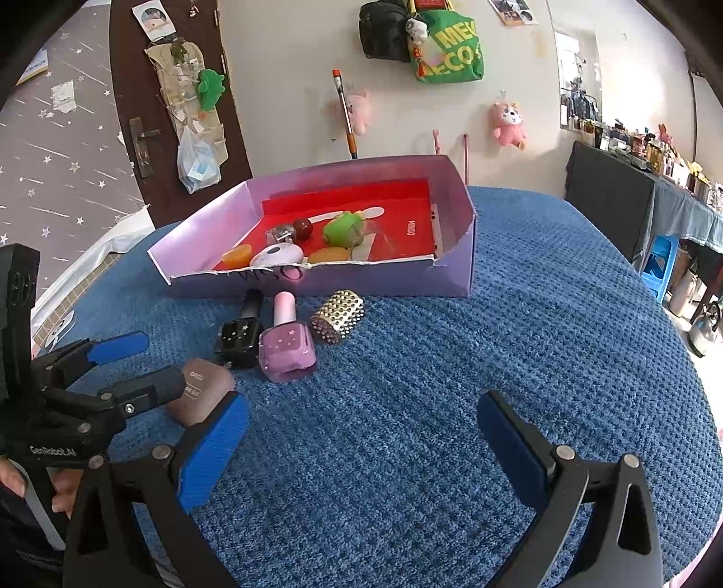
Express, in the camera's frame, the shift needed to bring the studded metal cylinder located at x=332, y=323 to the location of the blue cloth located at x=362, y=474: left/right, up/down, forward/back.
right 1.9 cm, down 7.2 cm, back 5.5 cm
Using the blue cloth located at x=362, y=474 as the anchor, which vertical direction in the image is the pink nail polish bottle? Answer up or down.
up
Based on the image, is the studded metal cylinder more than 4 cm across? Answer yes or no.
no
